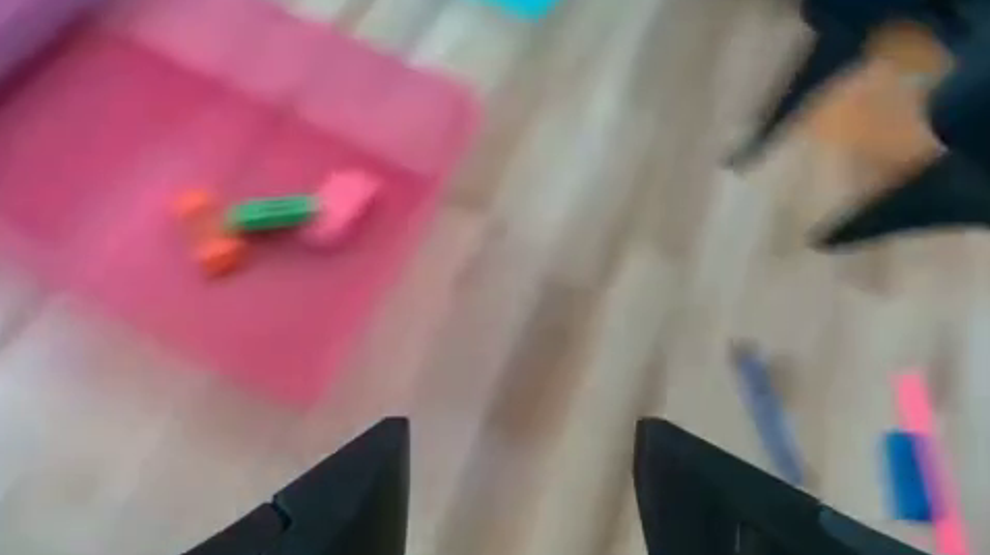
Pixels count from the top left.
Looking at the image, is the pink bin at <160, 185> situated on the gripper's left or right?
left
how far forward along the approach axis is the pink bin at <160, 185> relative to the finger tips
28.5 centimeters along the approach axis.
